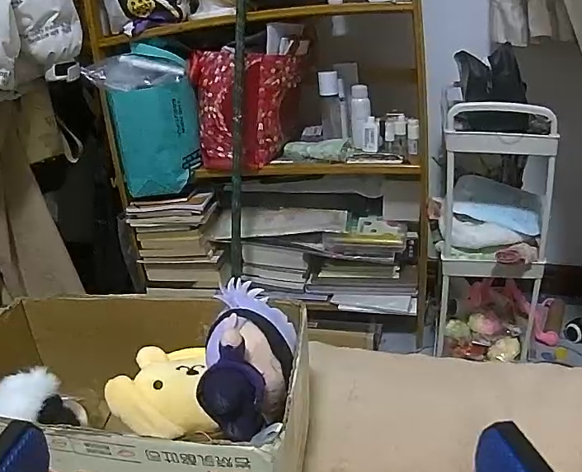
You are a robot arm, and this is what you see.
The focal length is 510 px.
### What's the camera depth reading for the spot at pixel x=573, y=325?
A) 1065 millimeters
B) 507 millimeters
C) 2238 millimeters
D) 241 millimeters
A) 1065 millimeters

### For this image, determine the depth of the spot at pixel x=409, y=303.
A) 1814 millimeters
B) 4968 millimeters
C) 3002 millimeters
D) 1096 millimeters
D) 1096 millimeters

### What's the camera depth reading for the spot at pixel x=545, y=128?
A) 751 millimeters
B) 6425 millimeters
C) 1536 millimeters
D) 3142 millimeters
A) 751 millimeters

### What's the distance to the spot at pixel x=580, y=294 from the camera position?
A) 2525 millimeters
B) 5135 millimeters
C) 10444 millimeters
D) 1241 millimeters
D) 1241 millimeters

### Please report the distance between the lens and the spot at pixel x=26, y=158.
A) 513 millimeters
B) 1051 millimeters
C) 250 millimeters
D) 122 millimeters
B) 1051 millimeters

